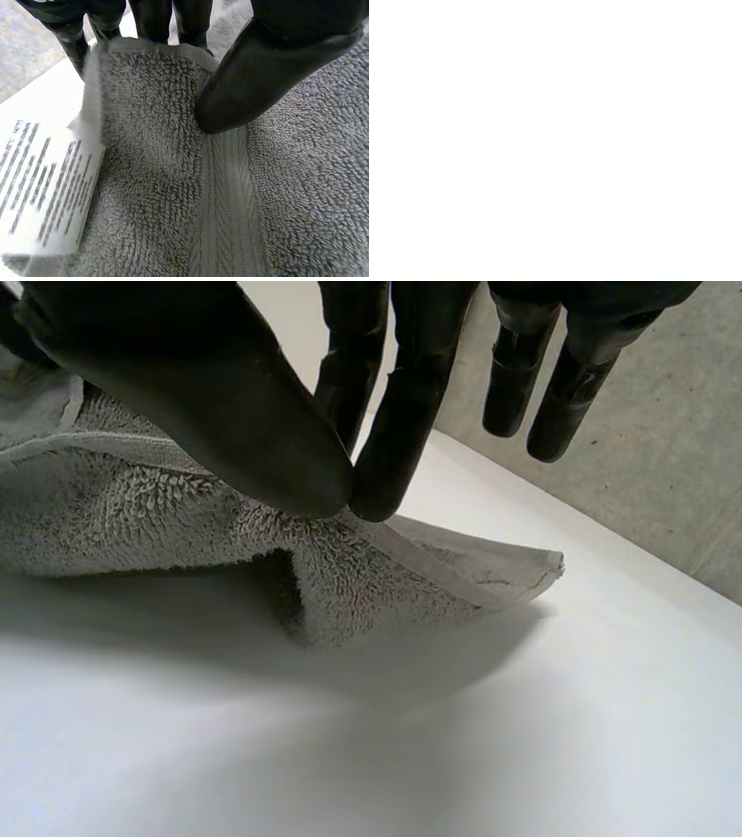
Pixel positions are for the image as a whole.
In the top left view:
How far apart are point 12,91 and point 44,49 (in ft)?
0.46

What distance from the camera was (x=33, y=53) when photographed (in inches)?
23.41

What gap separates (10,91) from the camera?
1.941 feet

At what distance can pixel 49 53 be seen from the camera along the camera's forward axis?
0.62 meters

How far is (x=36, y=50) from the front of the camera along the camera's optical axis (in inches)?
23.46

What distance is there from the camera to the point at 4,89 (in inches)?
22.98

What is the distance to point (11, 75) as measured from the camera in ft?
1.91

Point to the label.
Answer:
[40, 190]

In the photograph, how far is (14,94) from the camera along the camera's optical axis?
59.4cm

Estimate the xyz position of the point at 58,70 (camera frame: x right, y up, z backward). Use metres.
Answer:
(-0.328, 0.181, -0.582)

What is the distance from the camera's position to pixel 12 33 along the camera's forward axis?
21.86 inches

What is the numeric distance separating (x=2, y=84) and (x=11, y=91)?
0.02 meters

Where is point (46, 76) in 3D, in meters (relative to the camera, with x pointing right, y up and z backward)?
(-0.362, 0.167, -0.586)

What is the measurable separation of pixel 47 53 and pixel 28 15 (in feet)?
0.30
